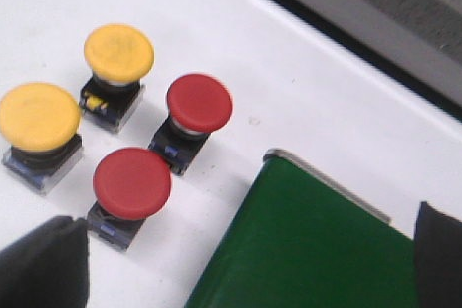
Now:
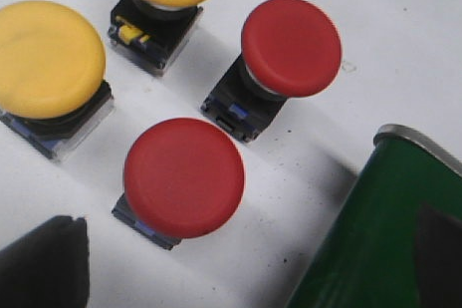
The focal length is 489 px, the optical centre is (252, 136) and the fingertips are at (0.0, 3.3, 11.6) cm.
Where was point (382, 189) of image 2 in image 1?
[265, 189]
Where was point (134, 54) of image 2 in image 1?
[97, 118]
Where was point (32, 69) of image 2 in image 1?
[35, 121]
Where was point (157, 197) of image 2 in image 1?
[115, 194]
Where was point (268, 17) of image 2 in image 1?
[182, 84]
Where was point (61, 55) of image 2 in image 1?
[53, 111]
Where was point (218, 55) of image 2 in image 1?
[157, 117]
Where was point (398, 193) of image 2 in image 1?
[275, 191]
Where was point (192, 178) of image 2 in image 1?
[138, 182]
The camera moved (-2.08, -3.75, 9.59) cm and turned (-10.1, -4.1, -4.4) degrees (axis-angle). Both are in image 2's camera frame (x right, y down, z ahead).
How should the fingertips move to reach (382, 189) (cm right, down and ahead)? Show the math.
Match in image 1: (265, 189)
Lens distortion: small
Without the rotation = (265, 189) rotated by (10.1, 4.1, 4.4) degrees = (299, 105)
Disparity in y = 105 - 189 = -84 px
Pixels from centre = 105 - 136 = -31 px
Depth = (focal length · move down - pixels from centre · move ahead) / disparity = (489 · (-3.75) - (-31) · 9.59) / (-84) = (-1833.75 - (-297.29)) / (-84) = -1536.46 / (-84) = 18.3 cm
Right of the camera = (x - centre x) · depth / focal length = (382 - 252) · 18.3 / 489 = 4.9 cm
Down from the camera = (y - centre y) · depth / focal length = (189 - 136) · 18.3 / 489 = 2.0 cm
From the fingertips = (right, down, depth) - fingertips = (4.9, 2.0, 18.3) - (0.0, 3.3, 11.6) = (4.9, -1.3, 6.7) cm
Between the fingers? no
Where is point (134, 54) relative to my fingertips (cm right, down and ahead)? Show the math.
Match in image 1: (97, 118)
Lens distortion: small
Without the rotation = (97, 118) rotated by (10.1, 4.1, 4.4) degrees = (137, 21)
Disparity in y = 21 - 54 = -33 px
Pixels from centre = 21 - 136 = -115 px
Depth = (focal length · move down - pixels from centre · move ahead) / disparity = (489 · (-3.75) - (-115) · 9.59) / (-33) = (-1833.75 - (-1102.85)) / (-33) = -730.9 / (-33) = 22.1 cm
Right of the camera = (x - centre x) · depth / focal length = (134 - 252) · 22.1 / 489 = -5.3 cm
Down from the camera = (y - centre y) · depth / focal length = (54 - 136) · 22.1 / 489 = -3.7 cm
From the fingertips = (right, down, depth) - fingertips = (-5.3, -3.7, 22.1) - (0.0, 3.3, 11.6) = (-5.3, -7.0, 10.5) cm
Between the fingers? no
